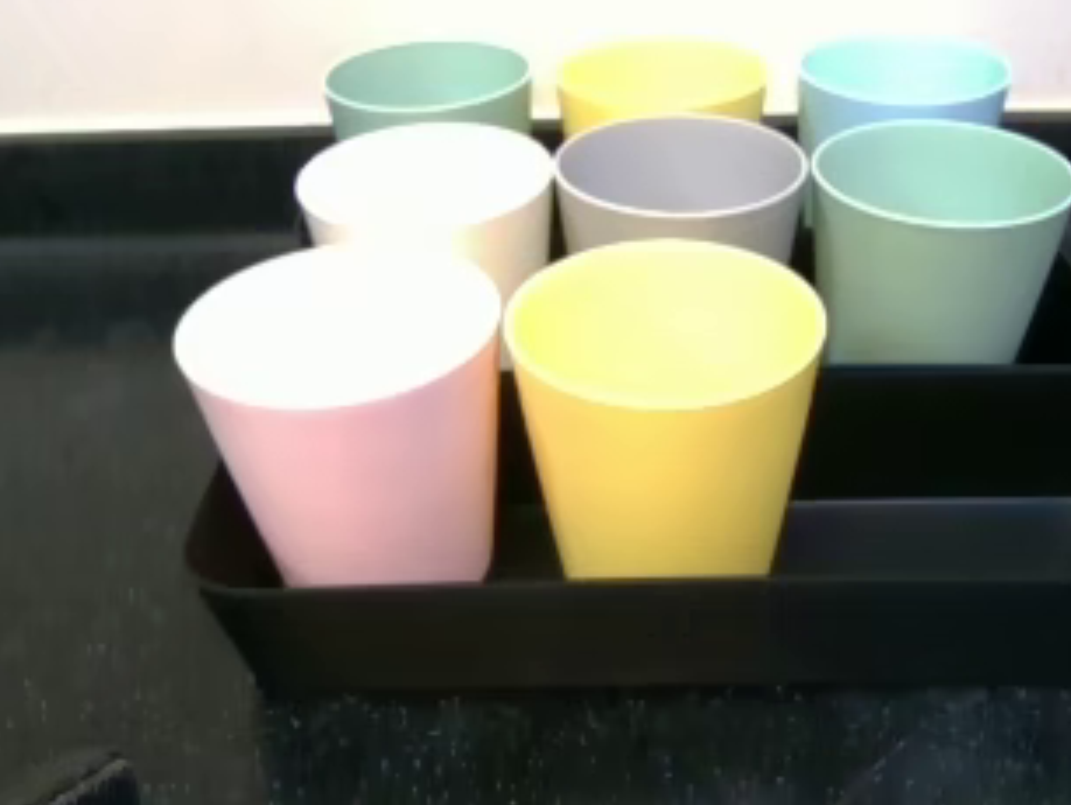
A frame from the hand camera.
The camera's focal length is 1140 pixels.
the pink cup at pixel (334, 344) width estimate (inches) = 2.6
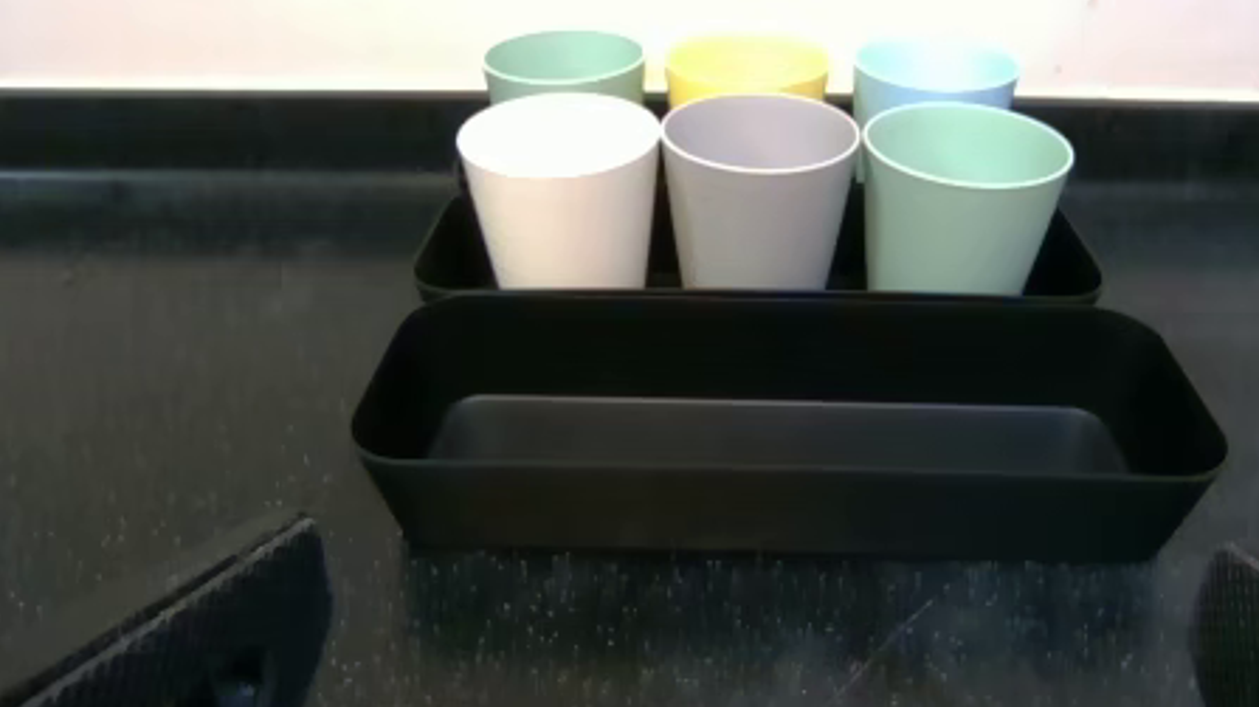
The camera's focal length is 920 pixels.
the black tray at pixel (660, 423) width estimate (inches) = 3.5
